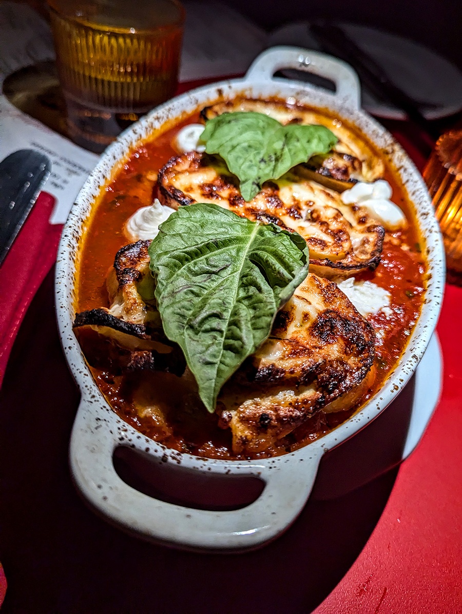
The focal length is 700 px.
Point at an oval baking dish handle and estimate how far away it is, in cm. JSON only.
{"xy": [180, 517], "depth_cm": 24.0}
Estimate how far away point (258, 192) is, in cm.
35.6
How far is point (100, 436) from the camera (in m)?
0.25
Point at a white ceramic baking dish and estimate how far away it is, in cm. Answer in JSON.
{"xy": [276, 470], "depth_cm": 25.4}
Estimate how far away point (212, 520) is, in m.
0.24
